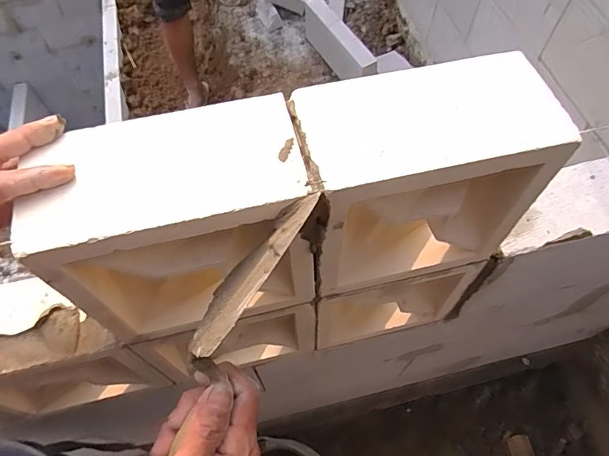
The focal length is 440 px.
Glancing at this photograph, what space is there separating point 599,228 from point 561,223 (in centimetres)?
4.1

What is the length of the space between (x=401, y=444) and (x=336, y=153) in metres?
1.160

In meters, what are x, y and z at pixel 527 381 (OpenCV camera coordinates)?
(0.610, 0.420, 1.209)

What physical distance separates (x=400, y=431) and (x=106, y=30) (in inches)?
86.18

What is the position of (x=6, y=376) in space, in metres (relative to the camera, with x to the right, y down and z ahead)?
(-0.302, 0.151, 0.449)

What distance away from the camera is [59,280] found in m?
0.318

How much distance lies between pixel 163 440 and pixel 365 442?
103.8cm

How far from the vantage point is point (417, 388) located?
45.40 inches

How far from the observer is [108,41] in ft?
6.979

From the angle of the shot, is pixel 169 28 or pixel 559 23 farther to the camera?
pixel 169 28

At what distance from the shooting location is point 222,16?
6.469ft

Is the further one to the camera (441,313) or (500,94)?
(441,313)

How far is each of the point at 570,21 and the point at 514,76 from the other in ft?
2.835

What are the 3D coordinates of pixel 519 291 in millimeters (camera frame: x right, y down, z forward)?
(314, 93, 645)

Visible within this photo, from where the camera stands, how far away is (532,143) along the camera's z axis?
12.43 inches

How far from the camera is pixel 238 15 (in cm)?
195.7

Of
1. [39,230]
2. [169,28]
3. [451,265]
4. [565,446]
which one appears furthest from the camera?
[169,28]

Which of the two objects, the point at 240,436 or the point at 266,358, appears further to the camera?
the point at 266,358

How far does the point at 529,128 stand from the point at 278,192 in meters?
0.190

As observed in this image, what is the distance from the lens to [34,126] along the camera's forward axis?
1.036ft

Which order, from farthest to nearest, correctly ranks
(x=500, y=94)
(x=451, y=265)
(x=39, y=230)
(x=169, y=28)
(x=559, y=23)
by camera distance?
(x=169, y=28) → (x=559, y=23) → (x=451, y=265) → (x=500, y=94) → (x=39, y=230)

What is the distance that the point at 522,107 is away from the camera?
0.336 meters

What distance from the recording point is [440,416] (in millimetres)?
1241
